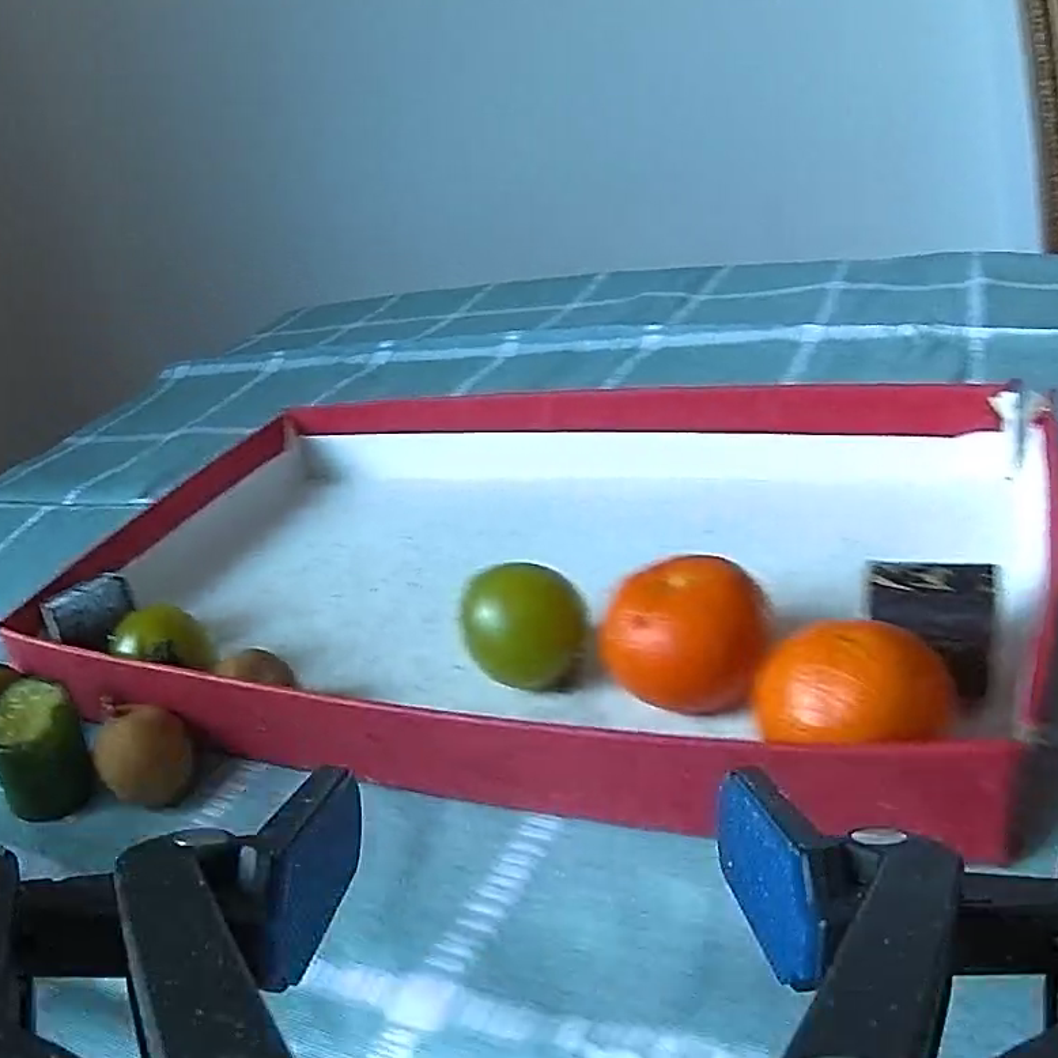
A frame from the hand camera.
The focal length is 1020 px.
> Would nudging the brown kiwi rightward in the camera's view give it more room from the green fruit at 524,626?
no
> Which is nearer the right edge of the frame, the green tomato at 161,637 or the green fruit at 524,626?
the green fruit
